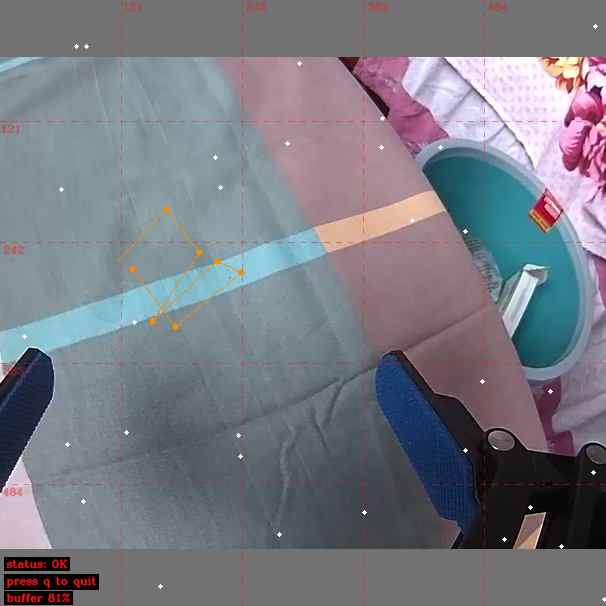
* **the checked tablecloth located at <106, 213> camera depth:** 172 millimeters
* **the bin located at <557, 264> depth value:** 377 millimeters
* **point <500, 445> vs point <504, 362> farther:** point <504, 362>
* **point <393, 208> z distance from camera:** 219 millimeters
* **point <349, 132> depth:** 233 millimeters
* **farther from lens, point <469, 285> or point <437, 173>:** point <437, 173>
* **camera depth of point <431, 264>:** 212 millimeters
